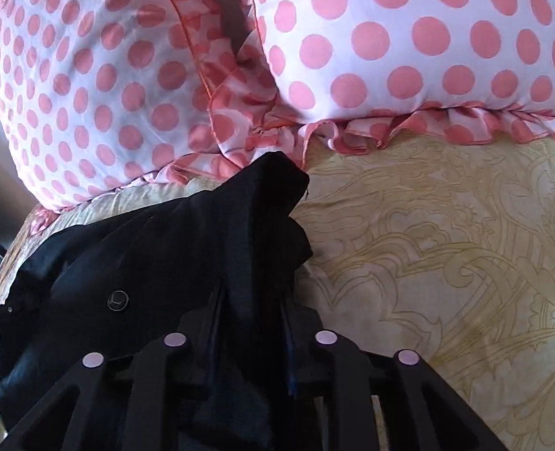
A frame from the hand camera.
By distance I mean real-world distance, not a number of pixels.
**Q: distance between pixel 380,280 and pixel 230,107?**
7.4 inches.

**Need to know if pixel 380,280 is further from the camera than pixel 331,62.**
Nope.

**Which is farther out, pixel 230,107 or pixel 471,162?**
Pixel 230,107.

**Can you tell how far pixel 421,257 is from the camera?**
5.1 inches.

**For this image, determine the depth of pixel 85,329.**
5.2 inches.

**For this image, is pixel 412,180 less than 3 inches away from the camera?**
Nope.

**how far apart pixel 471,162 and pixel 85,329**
11.1 inches.

